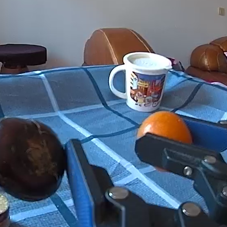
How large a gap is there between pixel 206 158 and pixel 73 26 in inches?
97.96

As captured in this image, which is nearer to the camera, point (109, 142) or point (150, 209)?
point (150, 209)

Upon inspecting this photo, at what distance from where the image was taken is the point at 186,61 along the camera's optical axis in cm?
276.1

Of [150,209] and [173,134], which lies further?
[173,134]

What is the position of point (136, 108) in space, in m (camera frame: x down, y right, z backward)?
(-0.009, 0.048, -0.510)

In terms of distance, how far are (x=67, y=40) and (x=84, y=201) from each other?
252.3 cm

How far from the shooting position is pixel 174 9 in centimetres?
251.8

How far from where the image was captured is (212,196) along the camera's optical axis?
107 mm

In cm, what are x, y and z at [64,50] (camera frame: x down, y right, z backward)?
(-64.6, -49.3, -247.8)

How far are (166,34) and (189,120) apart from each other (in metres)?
2.627

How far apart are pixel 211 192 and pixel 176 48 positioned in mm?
2759

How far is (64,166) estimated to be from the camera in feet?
0.374

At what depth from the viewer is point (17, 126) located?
0.107m

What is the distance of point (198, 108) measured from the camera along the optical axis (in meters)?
0.482

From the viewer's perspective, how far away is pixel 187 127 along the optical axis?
0.169 m

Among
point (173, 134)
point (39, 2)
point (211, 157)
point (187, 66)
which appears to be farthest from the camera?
point (187, 66)

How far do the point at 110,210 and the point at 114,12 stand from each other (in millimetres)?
2564

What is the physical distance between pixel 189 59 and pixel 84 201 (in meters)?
2.887

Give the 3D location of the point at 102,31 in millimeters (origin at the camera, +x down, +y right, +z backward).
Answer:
(-528, -59, -1584)

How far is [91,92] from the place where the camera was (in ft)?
1.674

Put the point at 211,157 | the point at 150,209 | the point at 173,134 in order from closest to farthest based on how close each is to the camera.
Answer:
the point at 150,209 < the point at 211,157 < the point at 173,134

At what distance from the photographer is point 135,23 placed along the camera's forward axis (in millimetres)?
2505

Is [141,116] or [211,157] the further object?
[141,116]
